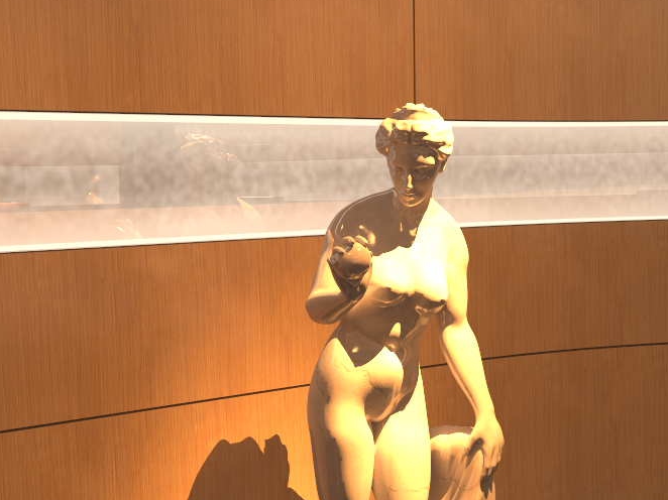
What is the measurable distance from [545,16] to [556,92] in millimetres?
295

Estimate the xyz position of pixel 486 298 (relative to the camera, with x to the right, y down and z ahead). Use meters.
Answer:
(0.59, 0.19, 3.50)

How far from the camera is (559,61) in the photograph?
11.7 feet

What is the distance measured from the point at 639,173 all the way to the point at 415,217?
1598 mm

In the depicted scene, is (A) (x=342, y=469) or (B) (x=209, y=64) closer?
(A) (x=342, y=469)

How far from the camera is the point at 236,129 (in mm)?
2891

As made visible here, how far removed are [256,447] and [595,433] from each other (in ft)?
5.03

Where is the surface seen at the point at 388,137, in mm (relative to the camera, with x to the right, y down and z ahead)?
(145, -298, 2381)

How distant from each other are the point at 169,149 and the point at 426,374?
131cm

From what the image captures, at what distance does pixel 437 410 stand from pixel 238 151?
1.27 meters

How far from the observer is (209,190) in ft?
9.35

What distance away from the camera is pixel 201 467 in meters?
2.88

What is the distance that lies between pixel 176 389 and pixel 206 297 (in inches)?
12.1

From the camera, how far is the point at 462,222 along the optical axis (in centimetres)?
343

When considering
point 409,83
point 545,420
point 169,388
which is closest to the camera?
point 169,388

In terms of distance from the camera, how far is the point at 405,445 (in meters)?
2.54

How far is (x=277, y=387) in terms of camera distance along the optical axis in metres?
3.02

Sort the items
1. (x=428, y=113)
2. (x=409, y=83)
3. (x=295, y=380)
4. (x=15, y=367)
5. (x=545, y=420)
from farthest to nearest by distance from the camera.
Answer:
(x=545, y=420) → (x=409, y=83) → (x=295, y=380) → (x=15, y=367) → (x=428, y=113)

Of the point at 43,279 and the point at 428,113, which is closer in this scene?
the point at 428,113

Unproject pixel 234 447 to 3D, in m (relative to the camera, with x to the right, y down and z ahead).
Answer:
(-0.33, 0.65, 2.94)

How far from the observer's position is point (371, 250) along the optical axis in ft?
8.07

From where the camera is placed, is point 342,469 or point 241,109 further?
point 241,109

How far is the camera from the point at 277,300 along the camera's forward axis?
118 inches
